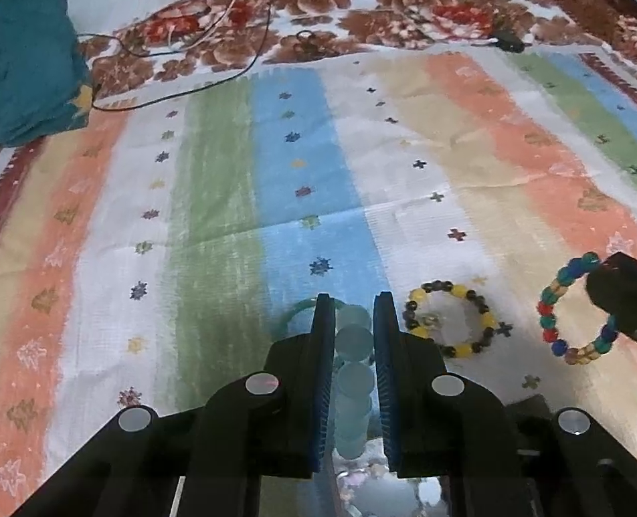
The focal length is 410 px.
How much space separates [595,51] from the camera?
0.722m

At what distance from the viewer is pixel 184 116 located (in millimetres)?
611

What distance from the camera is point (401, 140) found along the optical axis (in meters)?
0.524

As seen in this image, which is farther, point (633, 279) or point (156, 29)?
point (156, 29)

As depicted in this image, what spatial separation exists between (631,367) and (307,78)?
0.639 metres

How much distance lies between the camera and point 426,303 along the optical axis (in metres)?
0.361

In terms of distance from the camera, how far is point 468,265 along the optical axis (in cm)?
38.2

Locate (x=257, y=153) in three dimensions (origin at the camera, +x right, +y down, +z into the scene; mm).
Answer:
(-83, -138, 531)

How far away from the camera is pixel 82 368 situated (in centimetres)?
33.5

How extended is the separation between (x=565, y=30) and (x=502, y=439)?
106.1cm

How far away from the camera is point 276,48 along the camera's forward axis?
2.470 feet

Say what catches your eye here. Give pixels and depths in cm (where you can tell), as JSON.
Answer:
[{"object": "pale blue bead bracelet", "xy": [354, 367]}, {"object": "floral blanket", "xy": [412, 7], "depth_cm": 79.6}, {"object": "teal garment", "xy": [11, 67], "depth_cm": 61.8}]

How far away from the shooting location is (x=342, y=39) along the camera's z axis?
2.470 feet

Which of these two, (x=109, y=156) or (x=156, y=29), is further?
(x=156, y=29)

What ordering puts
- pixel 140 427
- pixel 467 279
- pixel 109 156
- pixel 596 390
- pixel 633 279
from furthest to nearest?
pixel 109 156
pixel 467 279
pixel 596 390
pixel 633 279
pixel 140 427

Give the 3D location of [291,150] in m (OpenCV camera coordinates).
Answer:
(-0.037, -0.141, 0.528)

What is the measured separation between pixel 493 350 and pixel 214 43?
0.797m

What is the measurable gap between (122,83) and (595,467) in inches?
35.30
